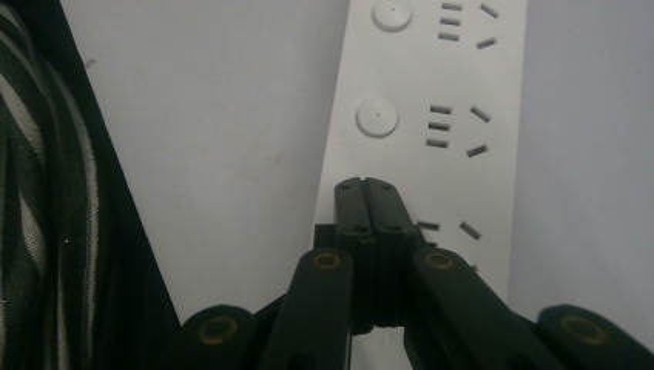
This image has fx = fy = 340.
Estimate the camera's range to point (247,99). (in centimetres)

Looks like 15.5 cm.

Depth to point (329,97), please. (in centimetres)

15.6 cm.

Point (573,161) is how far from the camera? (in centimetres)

That's 15.0 cm.

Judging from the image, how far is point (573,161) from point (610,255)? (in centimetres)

About 4.3 cm.

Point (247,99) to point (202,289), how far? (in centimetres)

Straight line: 8.6 cm.

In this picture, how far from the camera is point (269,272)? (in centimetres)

I'd say 14.2 cm.

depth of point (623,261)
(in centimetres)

Roughly 14.2 cm.

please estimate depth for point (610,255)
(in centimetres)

I'd estimate 14.3 cm.

